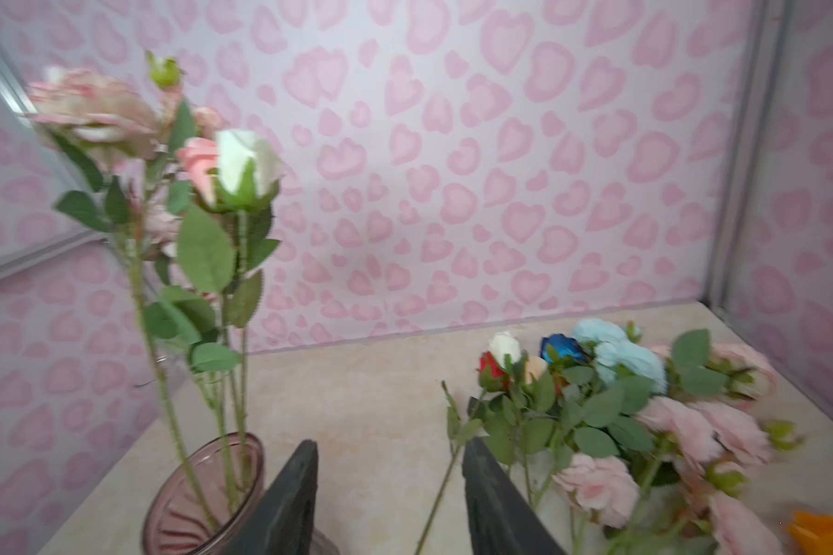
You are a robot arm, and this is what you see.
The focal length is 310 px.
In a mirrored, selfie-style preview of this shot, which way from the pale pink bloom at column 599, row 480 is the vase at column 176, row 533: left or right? right
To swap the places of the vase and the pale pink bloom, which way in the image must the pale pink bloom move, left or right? left
